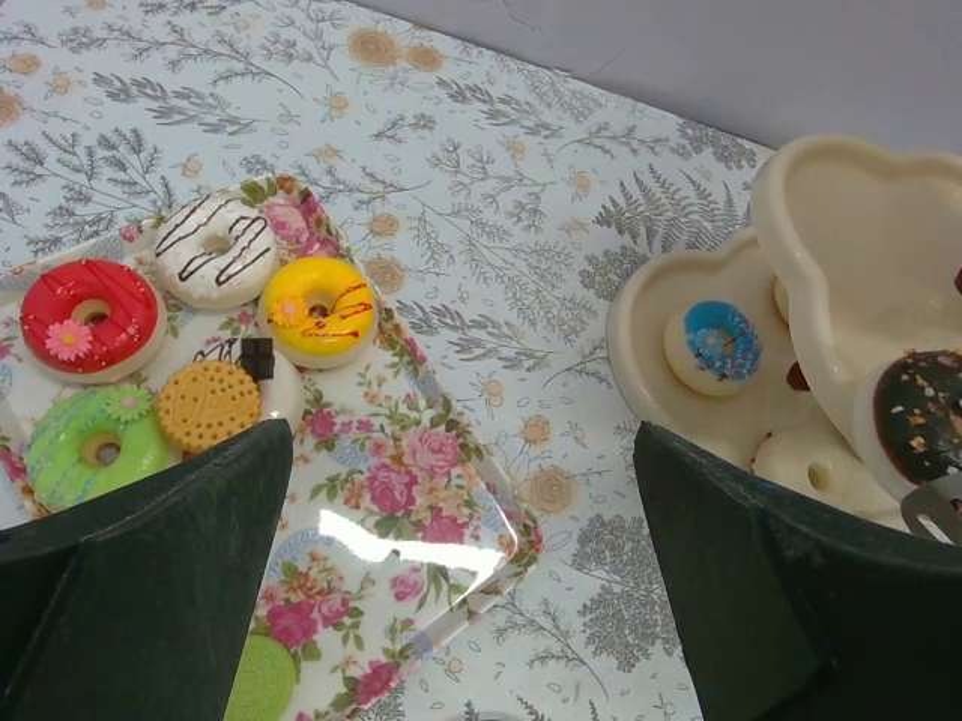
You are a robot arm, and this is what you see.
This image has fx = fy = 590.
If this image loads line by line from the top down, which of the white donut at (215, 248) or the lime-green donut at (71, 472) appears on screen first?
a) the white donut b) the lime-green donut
a
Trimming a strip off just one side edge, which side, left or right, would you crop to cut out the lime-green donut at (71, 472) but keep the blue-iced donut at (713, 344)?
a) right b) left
b
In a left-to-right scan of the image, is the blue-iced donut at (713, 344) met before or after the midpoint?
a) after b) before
a
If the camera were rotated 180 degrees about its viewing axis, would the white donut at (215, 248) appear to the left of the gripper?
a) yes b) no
b
